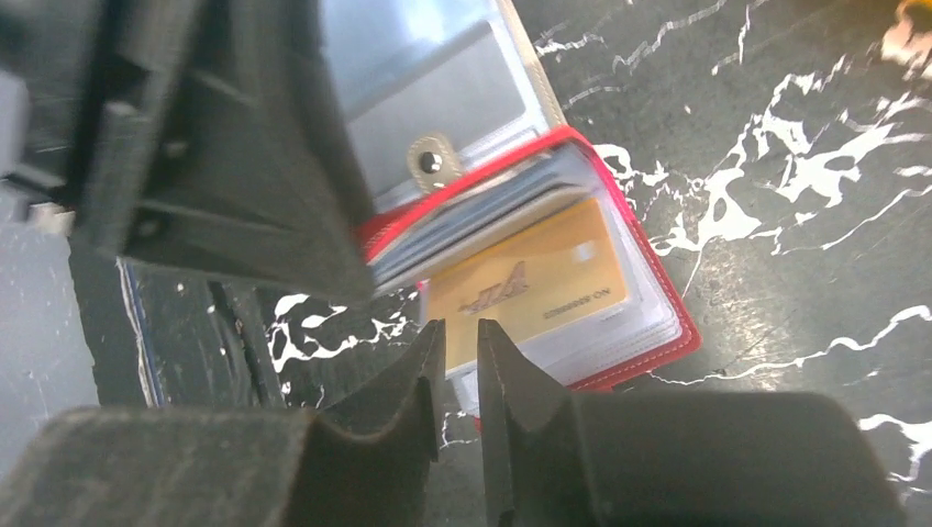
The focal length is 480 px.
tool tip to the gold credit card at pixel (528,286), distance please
1.2 inches
